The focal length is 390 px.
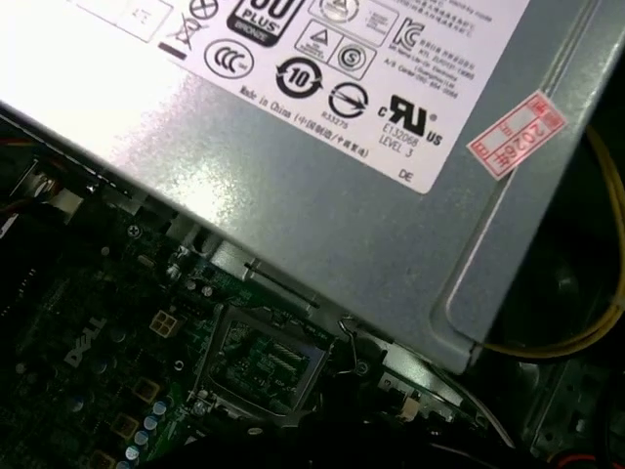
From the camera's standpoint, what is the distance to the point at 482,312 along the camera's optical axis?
53 millimetres

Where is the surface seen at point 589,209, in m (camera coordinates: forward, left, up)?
(0.183, -0.133, 0.014)

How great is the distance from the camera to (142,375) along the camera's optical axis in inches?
7.28

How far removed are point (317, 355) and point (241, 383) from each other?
0.04 meters

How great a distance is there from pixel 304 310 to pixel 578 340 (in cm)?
11.5

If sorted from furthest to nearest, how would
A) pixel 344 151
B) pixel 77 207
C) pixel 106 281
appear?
pixel 106 281 > pixel 77 207 > pixel 344 151

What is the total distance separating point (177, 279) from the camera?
0.635ft

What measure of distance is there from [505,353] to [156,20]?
150 millimetres

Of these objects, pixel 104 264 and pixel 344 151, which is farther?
pixel 104 264

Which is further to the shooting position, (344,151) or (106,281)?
(106,281)

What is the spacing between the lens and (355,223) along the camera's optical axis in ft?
0.18

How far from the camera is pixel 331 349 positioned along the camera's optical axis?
190mm

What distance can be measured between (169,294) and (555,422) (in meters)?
0.20

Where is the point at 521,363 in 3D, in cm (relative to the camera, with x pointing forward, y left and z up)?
(20.0, -10.9, -6.5)

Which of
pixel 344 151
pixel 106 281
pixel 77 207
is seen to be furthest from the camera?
pixel 106 281

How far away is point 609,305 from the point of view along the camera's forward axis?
12.1 cm

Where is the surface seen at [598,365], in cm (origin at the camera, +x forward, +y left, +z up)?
(19.0, -14.2, -6.3)

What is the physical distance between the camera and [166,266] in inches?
7.68

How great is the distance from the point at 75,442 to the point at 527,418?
221 millimetres

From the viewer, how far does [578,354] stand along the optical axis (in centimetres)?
13.1

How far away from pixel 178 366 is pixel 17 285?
8.7cm

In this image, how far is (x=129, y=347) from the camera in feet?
0.62
